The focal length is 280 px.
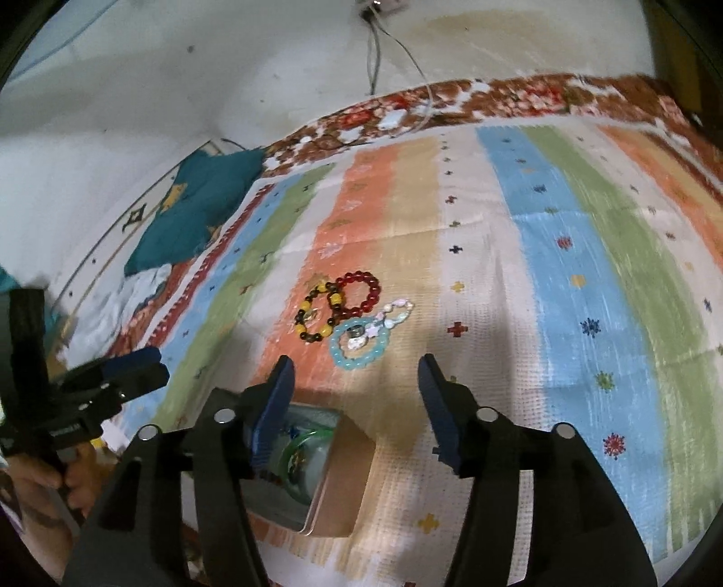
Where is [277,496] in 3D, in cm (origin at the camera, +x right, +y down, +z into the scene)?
(-7.5, 18.1, 19.5)

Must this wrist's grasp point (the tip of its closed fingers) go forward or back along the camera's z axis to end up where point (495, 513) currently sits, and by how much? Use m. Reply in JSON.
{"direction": "back", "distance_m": 0.090}

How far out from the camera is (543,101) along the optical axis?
0.526 m

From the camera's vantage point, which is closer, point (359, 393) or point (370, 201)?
point (359, 393)

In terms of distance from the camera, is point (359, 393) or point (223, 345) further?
point (223, 345)

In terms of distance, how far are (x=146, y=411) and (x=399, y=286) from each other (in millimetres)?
449

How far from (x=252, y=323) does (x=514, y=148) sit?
577 mm

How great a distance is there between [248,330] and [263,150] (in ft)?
3.183

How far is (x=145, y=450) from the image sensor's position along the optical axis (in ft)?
0.167

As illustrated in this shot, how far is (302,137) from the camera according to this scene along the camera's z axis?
0.951 meters

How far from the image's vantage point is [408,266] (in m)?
0.337

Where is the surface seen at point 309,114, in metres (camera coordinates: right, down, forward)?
(-0.213, -0.754, 0.966)

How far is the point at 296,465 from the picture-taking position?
20.8 centimetres

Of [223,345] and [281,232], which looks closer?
[223,345]

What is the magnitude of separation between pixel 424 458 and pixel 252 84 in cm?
133.7

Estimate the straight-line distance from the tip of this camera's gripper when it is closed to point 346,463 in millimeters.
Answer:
83

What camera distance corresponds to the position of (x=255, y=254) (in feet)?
1.720

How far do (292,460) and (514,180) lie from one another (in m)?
0.481

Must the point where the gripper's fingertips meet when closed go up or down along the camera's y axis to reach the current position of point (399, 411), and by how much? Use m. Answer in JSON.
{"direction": "down", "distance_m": 0.062}

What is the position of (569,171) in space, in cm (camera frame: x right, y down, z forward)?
(35.3, -21.0, 33.5)

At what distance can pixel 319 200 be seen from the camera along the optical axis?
57.2 centimetres

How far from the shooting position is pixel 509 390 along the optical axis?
0.190m

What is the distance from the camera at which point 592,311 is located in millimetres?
199

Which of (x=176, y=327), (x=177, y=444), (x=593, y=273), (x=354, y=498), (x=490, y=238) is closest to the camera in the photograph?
(x=177, y=444)

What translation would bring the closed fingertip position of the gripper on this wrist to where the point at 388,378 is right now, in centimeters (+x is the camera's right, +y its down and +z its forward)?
(2.5, 3.9, 11.8)

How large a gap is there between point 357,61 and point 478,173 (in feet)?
2.479

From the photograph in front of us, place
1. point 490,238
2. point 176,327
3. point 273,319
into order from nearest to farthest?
1. point 490,238
2. point 273,319
3. point 176,327
